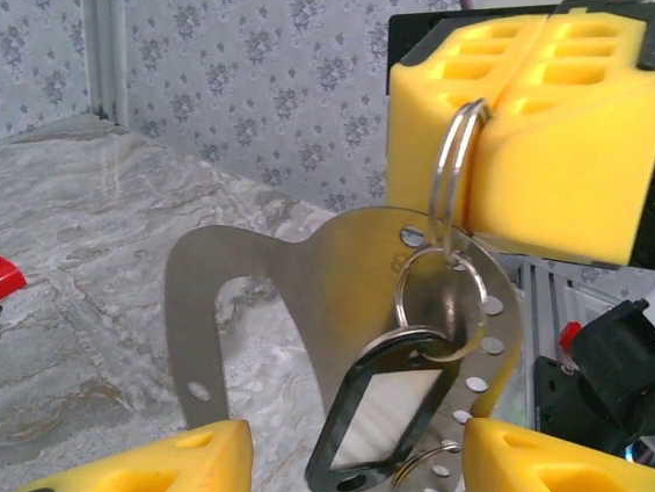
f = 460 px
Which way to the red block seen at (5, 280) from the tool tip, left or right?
left
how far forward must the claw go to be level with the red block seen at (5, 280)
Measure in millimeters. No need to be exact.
approximately 284 millimetres
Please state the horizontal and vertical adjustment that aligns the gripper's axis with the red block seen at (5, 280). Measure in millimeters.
309 millimetres left; 104 millimetres down
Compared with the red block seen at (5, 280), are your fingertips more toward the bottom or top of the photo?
bottom
